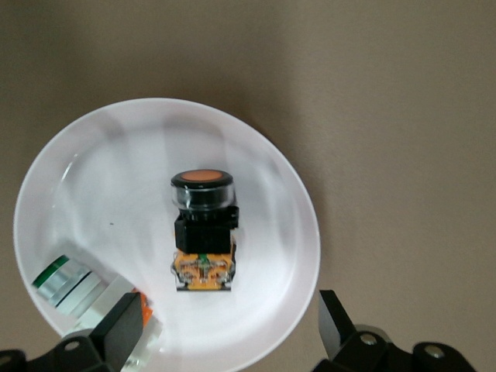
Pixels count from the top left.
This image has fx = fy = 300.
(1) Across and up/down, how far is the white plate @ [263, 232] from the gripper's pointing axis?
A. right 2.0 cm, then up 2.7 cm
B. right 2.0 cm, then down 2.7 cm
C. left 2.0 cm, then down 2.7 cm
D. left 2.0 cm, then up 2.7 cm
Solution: A
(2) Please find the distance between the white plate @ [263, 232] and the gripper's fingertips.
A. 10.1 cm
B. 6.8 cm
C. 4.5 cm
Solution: C
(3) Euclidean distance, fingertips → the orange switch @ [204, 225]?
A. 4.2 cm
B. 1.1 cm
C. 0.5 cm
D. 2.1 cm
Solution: A
